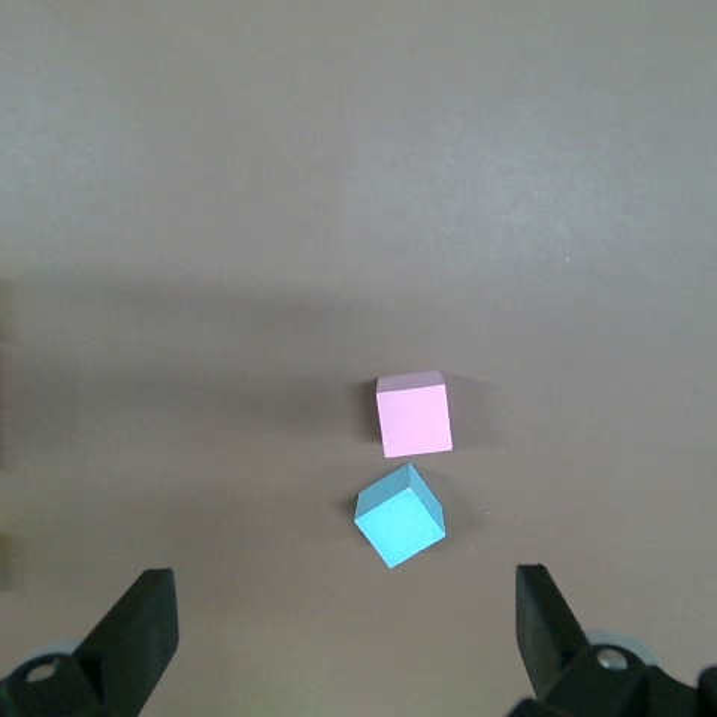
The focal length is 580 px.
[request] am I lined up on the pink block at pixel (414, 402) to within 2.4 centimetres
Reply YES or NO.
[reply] NO.
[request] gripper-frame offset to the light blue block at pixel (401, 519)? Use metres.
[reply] 0.028 metres right / 0.124 metres down / 0.346 metres forward.
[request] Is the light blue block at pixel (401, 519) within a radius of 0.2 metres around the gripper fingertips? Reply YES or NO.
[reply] NO.
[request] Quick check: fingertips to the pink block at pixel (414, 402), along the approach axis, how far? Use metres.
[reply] ~0.330 metres.
